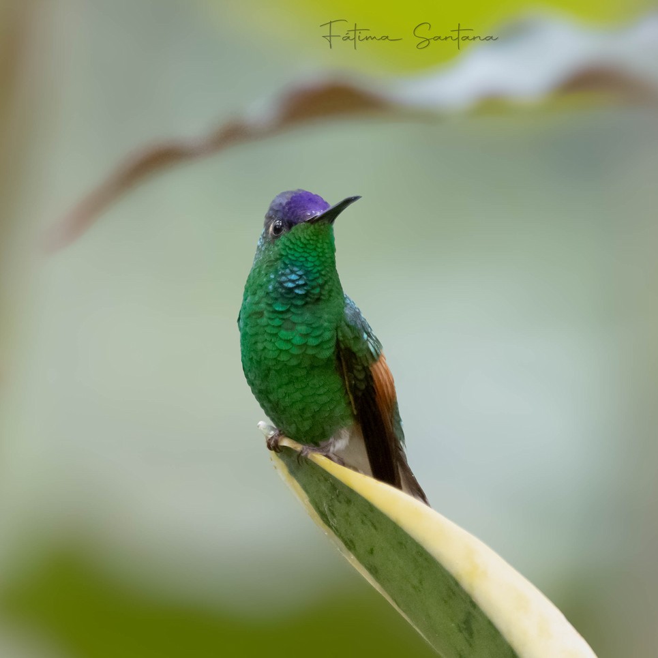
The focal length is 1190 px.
* **more remote of the spot at column 289, row 272 and the spot at column 515, row 87:** the spot at column 515, row 87
* **Euclidean distance the hummingbird near column 316, row 347 to the spot at column 515, row 87:** 91 mm
* **the hummingbird near column 316, row 347 distance from viewpoint:** 276 mm
* **camera range to the spot at column 353, row 453:** 289 mm
* **the spot at column 5, row 110 depth estimate:** 298 mm
* **est. distance the spot at column 353, row 453 to the spot at column 289, row 272:** 50 mm
